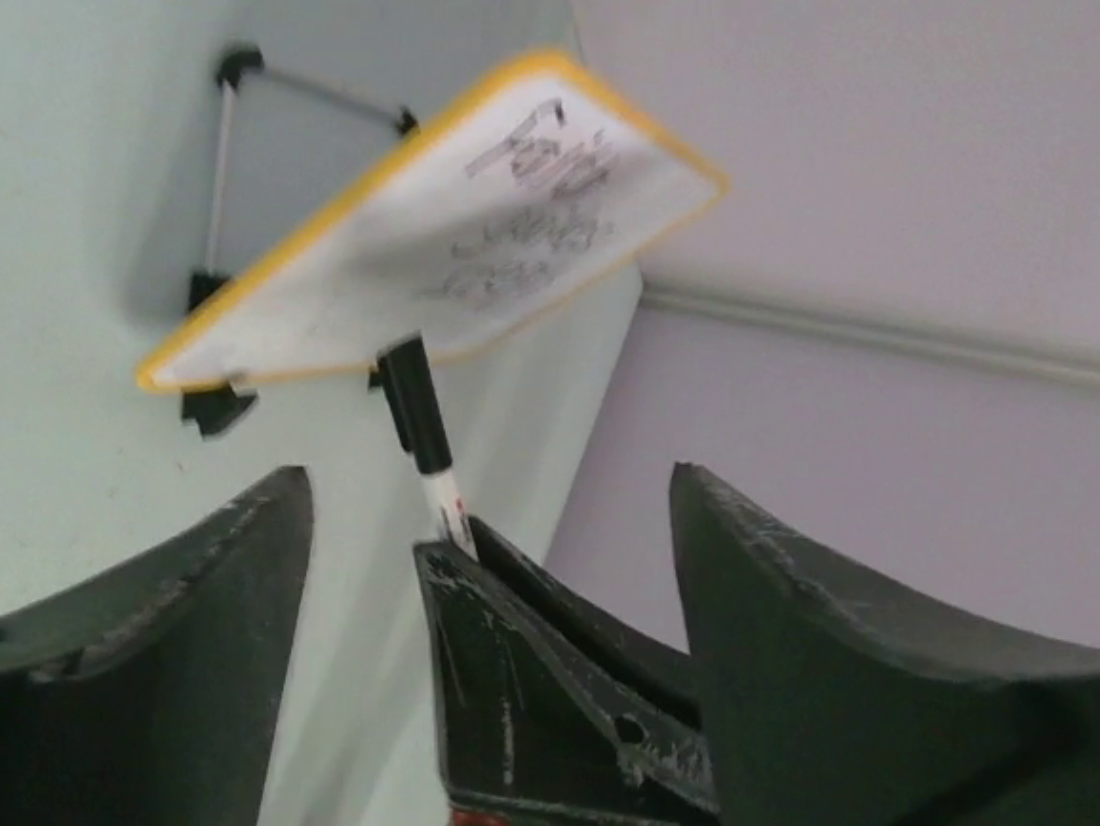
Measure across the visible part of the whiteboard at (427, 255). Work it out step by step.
True size ≈ 21.3 cm
Opposite edges: (238, 383), (639, 112)
Apparent size = √((639 − 238)² + (383 − 112)²) = 484 px
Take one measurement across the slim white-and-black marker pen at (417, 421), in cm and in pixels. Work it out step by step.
True size ≈ 6.3 cm
Opposite edges: (398, 345), (448, 539)
Apparent size = √((448 − 398)² + (539 − 345)²) = 200 px
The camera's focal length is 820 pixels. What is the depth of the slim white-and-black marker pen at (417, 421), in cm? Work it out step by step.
Distance = focal length × true size / apparent size = 820 × 6.3 / 200 = 25.8 cm
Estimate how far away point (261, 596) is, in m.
0.103
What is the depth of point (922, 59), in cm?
57.5
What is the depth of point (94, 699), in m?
0.061
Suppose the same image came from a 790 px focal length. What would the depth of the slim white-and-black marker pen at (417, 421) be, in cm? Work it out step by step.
Distance = focal length × true size / apparent size = 790 × 6.3 / 200 = 24.9 cm
